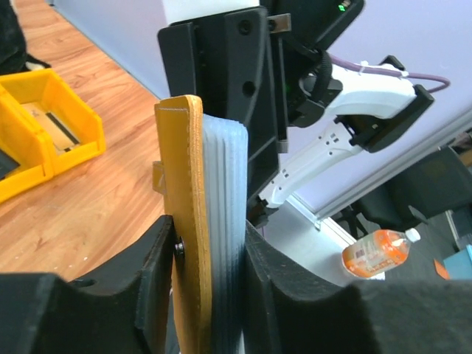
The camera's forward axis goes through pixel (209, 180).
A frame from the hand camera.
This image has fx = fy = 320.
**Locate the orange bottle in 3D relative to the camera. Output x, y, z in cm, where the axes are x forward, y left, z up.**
82.7, -44.3, -18.9

